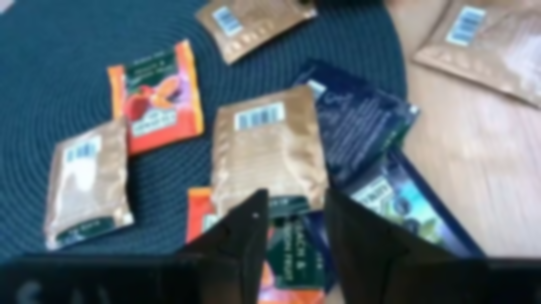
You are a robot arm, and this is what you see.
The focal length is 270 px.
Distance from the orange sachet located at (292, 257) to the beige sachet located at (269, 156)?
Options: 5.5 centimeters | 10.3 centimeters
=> 5.5 centimeters
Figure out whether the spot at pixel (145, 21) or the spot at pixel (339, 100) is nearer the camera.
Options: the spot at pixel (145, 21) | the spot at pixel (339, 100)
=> the spot at pixel (339, 100)
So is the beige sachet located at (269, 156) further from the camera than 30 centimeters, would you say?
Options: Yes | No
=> No
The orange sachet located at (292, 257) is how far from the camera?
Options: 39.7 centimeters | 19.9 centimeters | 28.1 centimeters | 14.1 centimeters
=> 14.1 centimeters
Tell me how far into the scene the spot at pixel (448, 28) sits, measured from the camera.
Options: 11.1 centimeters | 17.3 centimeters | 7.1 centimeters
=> 17.3 centimeters
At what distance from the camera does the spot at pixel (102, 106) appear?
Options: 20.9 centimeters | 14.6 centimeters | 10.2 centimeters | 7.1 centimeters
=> 20.9 centimeters
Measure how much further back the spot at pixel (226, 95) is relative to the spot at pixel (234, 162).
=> 3.2 centimeters
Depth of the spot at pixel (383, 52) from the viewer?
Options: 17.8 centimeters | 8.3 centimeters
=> 17.8 centimeters
